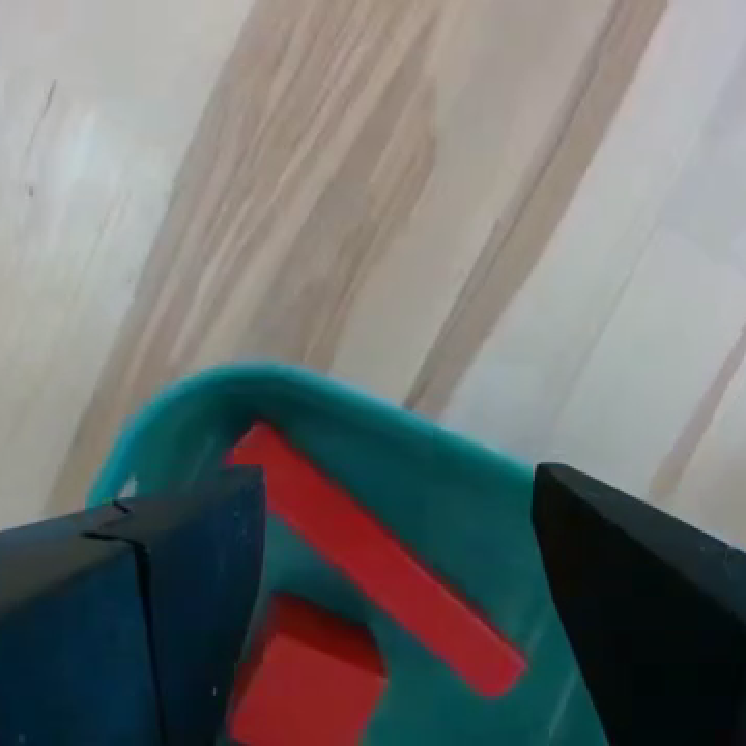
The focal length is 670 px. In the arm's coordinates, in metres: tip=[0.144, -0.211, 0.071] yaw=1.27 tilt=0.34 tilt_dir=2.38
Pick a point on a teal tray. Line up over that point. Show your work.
Teal tray: pixel (442, 488)
Going straight down, the gripper lands at: (332, 434)
Gap right in the image ≈ 0.033 m
Gap up in the image ≈ -0.017 m
Image right, in the arm's axes = (cos(yaw), sin(yaw)) = (cos(1.27), sin(1.27)) = (0.296, 0.955)
Image up, in the arm's axes = (-sin(yaw), cos(yaw)) = (-0.955, 0.296)
Move = gap right × image right + gap up × image up = 0.033 × (0.296, 0.955) + (-0.017) × (-0.955, 0.296) = (0.026, 0.026) m
Goal = tip + move = (0.144, -0.211) + (0.026, 0.026) = (0.170, -0.185) m
Length of the move = √(0.026² + 0.026²) = 0.037 m
Already lined up (within 0.02 m)? 0.037 ≥ 0.02, so no
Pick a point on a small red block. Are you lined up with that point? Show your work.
Small red block: pixel (313, 672)
Going straight down, the gripper lands at: (332, 434)
Gap right in the image ≈ -0.009 m
Gap up in the image ≈ -0.056 m
Image right, in the arm's axes = (cos(yaw), sin(yaw)) = (cos(1.27), sin(1.27)) = (0.296, 0.955)
Image up, in the arm's axes = (-sin(yaw), cos(yaw)) = (-0.955, 0.296)
Move = gap right × image right + gap up × image up = -0.009 × (0.296, 0.955) + (-0.056) × (-0.955, 0.296) = (0.051, -0.025) m
Goal = tip + move = (0.144, -0.211) + (0.051, -0.025) = (0.195, -0.236) m
Length of the move = √(0.051² + (-0.025)²) = 0.057 m
Lined up (within 0.02 m)? 0.057 ≥ 0.02, so no
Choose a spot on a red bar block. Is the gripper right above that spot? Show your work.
Red bar block: pixel (330, 521)
Going straight down, the gripper lands at: (332, 434)
Gap right in the image ≈ -0.003 m
Gap up in the image ≈ -0.022 m
Image right, in the arm's axes = (cos(yaw), sin(yaw)) = (cos(1.27), sin(1.27)) = (0.296, 0.955)
Image up, in the arm's axes = (-sin(yaw), cos(yaw)) = (-0.955, 0.296)
Move = gap right × image right + gap up × image up = -0.003 × (0.296, 0.955) + (-0.022) × (-0.955, 0.296) = (0.020, -0.009) m
Goal = tip + move = (0.144, -0.211) + (0.020, -0.009) = (0.164, -0.220) m
Length of the move = √(0.020² + (-0.009)²) = 0.022 m
Lined up (within 0.02 m)? 0.022 ≥ 0.02, so no
